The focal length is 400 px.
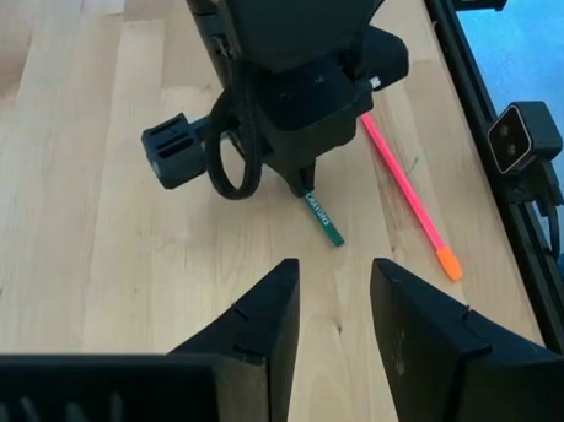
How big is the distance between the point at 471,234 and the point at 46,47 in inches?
18.10

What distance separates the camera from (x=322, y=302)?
29.8 centimetres

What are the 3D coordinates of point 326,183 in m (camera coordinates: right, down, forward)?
(0.038, -0.024, 0.342)

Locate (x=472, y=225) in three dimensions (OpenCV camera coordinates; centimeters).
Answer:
(15.7, 1.2, 32.0)

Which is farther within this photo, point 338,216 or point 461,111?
point 461,111

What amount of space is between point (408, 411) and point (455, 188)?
0.291 meters

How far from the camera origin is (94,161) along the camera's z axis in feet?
1.187

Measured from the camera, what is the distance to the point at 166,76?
15.86 inches

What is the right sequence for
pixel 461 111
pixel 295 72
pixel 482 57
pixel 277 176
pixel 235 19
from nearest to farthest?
pixel 235 19, pixel 295 72, pixel 277 176, pixel 461 111, pixel 482 57

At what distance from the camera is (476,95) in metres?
0.378

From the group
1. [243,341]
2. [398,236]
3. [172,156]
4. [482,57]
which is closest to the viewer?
[243,341]

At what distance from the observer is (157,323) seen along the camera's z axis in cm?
29.6

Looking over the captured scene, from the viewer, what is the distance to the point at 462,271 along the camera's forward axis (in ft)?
0.995

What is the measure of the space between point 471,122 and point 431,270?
0.158 m

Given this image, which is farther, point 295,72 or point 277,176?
point 277,176

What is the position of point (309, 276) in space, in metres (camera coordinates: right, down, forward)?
(0.021, 0.051, 0.307)

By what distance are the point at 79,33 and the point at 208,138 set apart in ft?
0.916

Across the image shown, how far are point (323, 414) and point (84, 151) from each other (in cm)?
30.0

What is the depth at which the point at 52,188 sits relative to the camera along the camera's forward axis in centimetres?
35.1

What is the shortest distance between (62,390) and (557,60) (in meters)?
1.903

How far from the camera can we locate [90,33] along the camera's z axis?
434mm

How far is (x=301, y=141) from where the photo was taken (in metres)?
0.215

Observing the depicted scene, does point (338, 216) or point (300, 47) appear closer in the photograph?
point (300, 47)
